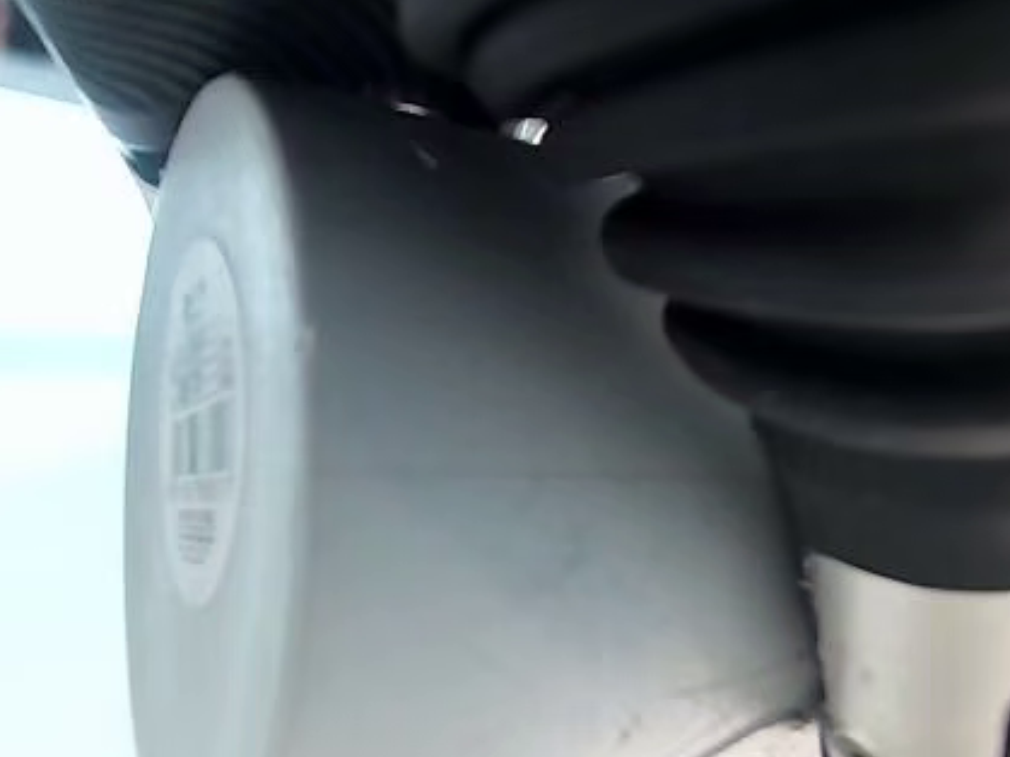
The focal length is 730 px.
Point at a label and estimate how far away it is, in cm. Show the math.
Location: (198, 437)
Edges: (202, 239), (202, 603)
Span in pixels = 603 - 239 = 364 px
Physical span ~ 4.0 cm
Depth = focal length * physical span / span in pixels = 730 * 4.0 / 364 = 8.0 cm
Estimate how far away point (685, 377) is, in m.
0.078
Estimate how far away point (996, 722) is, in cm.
7.2
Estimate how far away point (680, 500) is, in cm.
7.4
